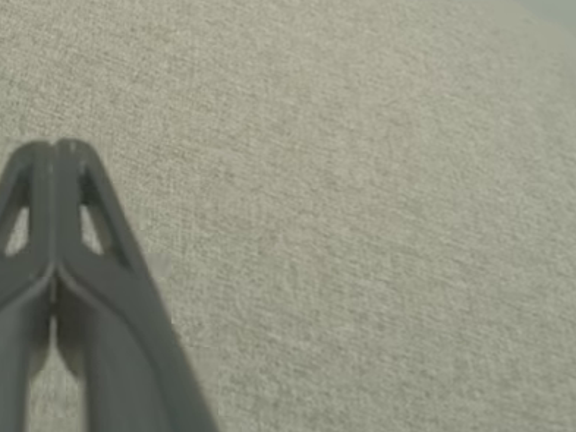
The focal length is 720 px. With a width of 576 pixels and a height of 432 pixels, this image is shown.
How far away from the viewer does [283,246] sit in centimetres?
22.2

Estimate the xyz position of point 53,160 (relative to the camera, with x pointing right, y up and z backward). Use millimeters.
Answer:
(-29, 7, -90)

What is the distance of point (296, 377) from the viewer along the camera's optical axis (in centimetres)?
19.9

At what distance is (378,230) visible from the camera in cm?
24.9

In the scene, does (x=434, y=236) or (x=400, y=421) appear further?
(x=434, y=236)

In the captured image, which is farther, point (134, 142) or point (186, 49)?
point (186, 49)

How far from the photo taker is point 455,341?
0.24m

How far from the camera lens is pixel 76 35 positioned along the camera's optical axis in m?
0.23

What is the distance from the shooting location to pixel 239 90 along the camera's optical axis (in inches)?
10.01

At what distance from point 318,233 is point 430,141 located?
3.28 inches

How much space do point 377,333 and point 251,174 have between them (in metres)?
0.06

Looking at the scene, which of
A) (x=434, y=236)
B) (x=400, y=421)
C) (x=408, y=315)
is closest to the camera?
(x=400, y=421)

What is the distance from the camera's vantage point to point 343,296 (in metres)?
0.22

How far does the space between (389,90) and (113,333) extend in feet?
0.82

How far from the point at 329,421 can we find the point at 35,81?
121 mm

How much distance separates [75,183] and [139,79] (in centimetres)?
14.9

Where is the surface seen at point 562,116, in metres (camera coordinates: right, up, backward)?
(0.119, 0.047, -0.377)

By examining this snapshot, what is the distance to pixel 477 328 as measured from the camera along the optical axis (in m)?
0.25

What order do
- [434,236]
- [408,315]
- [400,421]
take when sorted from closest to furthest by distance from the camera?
1. [400,421]
2. [408,315]
3. [434,236]

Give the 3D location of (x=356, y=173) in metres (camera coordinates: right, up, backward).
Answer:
(0.022, 0.015, -0.261)

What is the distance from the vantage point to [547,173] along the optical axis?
0.33 m

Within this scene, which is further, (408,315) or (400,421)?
(408,315)

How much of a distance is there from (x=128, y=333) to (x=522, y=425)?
187 mm
